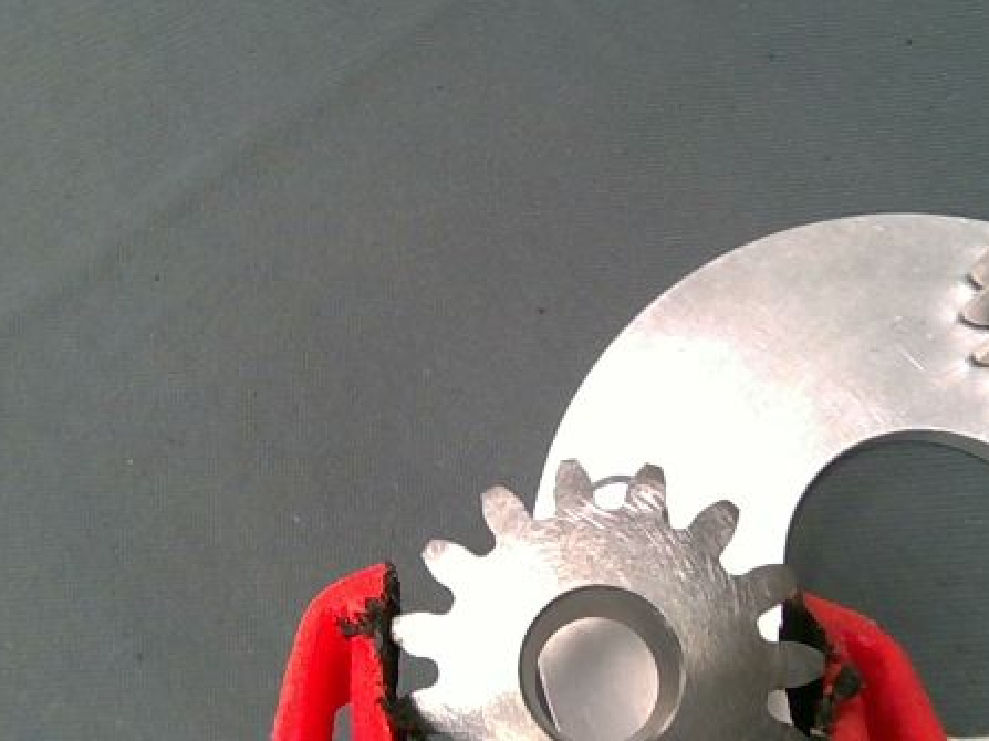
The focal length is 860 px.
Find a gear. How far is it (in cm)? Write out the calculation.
Pixel: (591, 562)
Opposite edges: (419, 717), (814, 650)
Size in pixels = √((814 − 419)² + (717 − 650)²) = 401 px
Real size ≈ 3.7 cm
Distance = focal length × real size ÷ size in pixels = 860 × 3.7 ÷ 401 = 7.9 cm
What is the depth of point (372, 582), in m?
0.09
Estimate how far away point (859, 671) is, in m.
0.08
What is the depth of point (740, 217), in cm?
16.6
